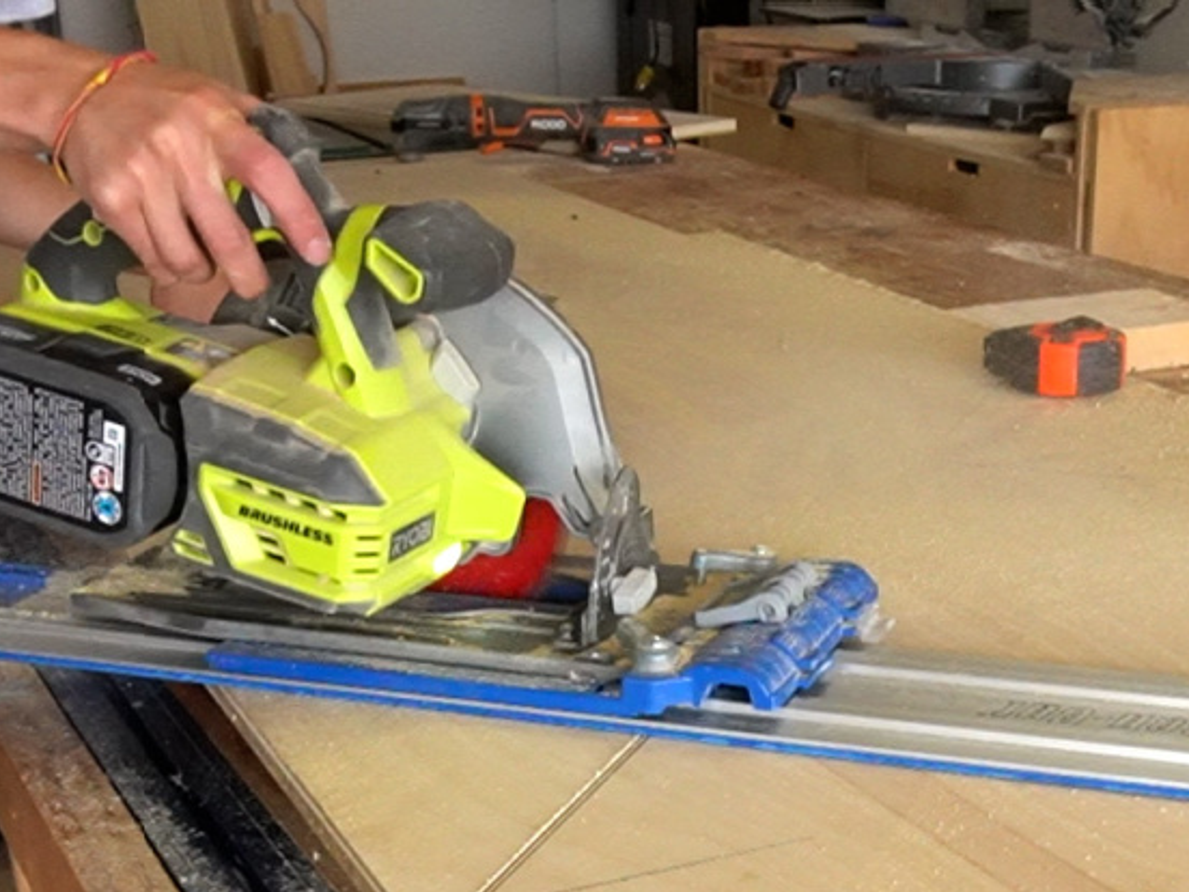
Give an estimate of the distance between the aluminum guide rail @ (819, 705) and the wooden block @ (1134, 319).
Looks like 0.63 meters.
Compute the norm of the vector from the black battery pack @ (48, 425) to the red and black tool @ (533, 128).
roughly 1.37 meters
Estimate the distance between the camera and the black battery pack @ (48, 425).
The camera is 1.24 meters from the black battery pack @ (48, 425).
